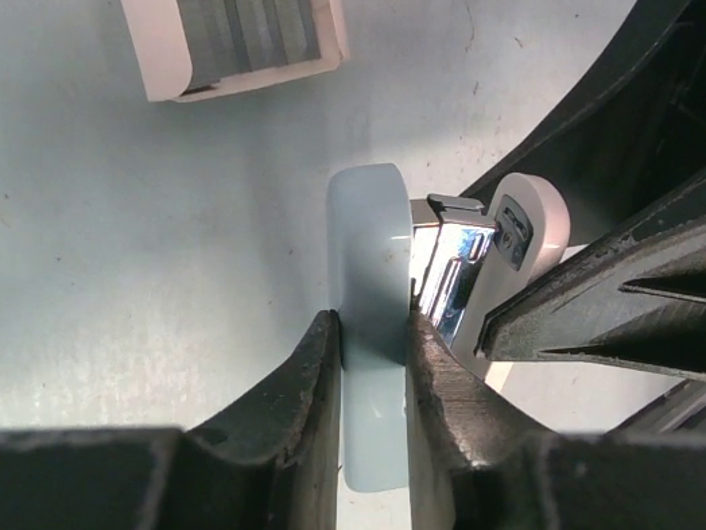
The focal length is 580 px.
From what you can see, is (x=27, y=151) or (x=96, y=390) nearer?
(x=27, y=151)

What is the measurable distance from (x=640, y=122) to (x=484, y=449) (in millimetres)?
159

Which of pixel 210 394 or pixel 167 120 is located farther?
pixel 210 394

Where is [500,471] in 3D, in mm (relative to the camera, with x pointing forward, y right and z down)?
(41, 10, 15)

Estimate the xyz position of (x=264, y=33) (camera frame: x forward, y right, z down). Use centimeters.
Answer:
(17.0, -2.6, -6.8)

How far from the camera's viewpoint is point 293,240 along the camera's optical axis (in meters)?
0.194

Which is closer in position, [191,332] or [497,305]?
[497,305]

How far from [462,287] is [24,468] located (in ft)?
0.430

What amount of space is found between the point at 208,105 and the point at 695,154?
0.144m

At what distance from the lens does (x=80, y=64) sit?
0.142 m

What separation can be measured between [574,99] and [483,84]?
0.085 metres

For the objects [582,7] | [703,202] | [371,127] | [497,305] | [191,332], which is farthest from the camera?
[582,7]

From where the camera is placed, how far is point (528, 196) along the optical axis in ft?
0.465

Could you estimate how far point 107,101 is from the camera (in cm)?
14.8

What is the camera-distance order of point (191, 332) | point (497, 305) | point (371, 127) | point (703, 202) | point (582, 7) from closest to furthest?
point (703, 202)
point (497, 305)
point (191, 332)
point (371, 127)
point (582, 7)

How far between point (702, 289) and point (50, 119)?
0.539ft

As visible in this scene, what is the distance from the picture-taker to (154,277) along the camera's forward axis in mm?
165

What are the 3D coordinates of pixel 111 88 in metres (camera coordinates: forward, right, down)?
(0.148, -0.061, -0.045)

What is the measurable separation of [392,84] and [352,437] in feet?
0.418

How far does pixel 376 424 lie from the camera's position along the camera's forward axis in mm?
148

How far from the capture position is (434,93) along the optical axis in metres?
0.226

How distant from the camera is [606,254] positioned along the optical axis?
13.2 centimetres

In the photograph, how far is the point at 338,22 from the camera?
0.560ft
